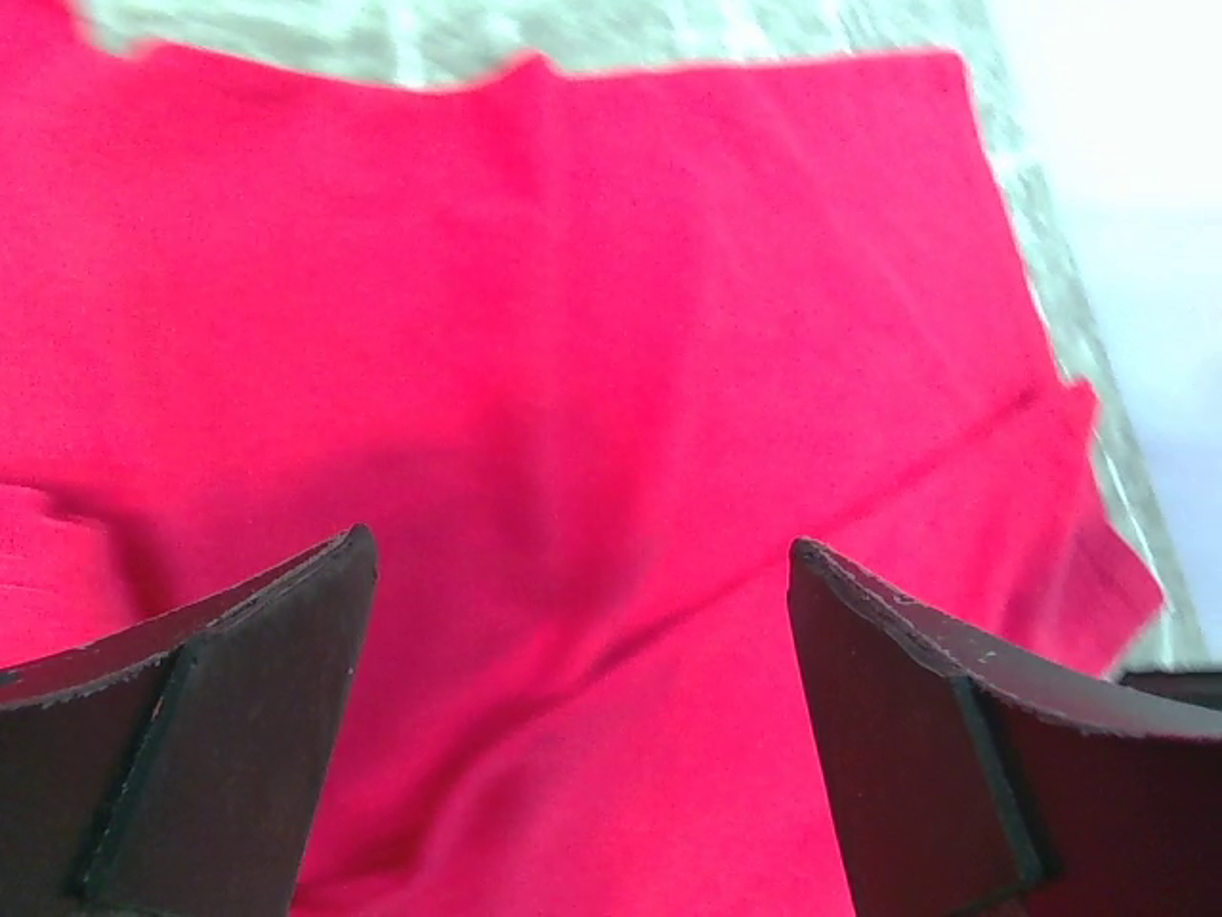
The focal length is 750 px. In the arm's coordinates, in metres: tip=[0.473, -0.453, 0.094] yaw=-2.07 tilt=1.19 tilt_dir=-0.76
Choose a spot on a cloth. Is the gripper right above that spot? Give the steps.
Cloth: at (604, 335)
Going straight down, the gripper lands at: (456, 574)
Offset right in the image ≈ 0.045 m
Offset up in the image ≈ 0.079 m
Image right, in the arm's axes = (cos(yaw), sin(yaw)) = (cos(-2.07), sin(-2.07)) = (-0.479, -0.878)
Image up, in the arm's axes = (-sin(yaw), cos(yaw)) = (0.878, -0.479)
Move = offset right * image right + offset up * image up = 0.045 * (-0.479, -0.878) + 0.079 * (0.878, -0.479) = (0.048, -0.077) m
Goal = tip + move = (0.473, -0.453) + (0.048, -0.077) = (0.521, -0.530) m
Length of the move = sqrt(0.048^2 + (-0.077)^2) = 0.091 m
Lined up (within 0.02 m)? 0.091 >= 0.02, so no
